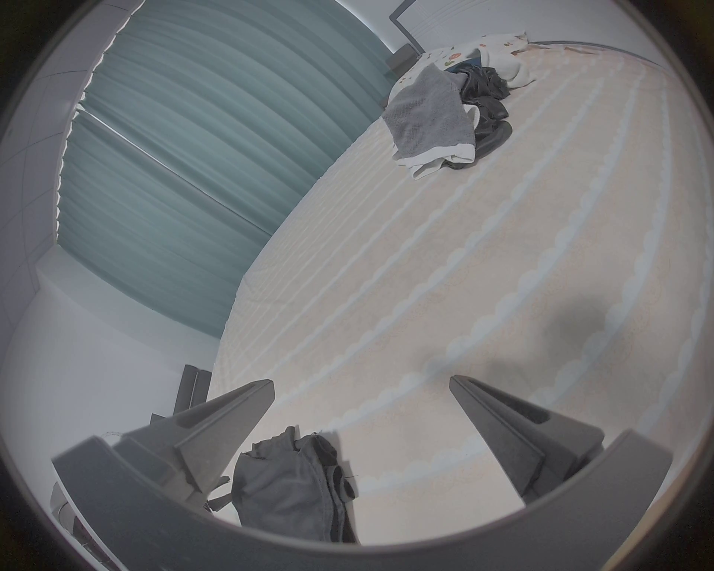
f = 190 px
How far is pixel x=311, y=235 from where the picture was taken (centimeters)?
approximately 60cm
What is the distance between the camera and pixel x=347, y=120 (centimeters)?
approximately 112cm
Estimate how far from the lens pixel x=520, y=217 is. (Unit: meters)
approximately 0.16m
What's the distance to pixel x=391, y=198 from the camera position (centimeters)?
approximately 36cm
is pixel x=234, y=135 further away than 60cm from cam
yes
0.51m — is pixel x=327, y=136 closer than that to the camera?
no
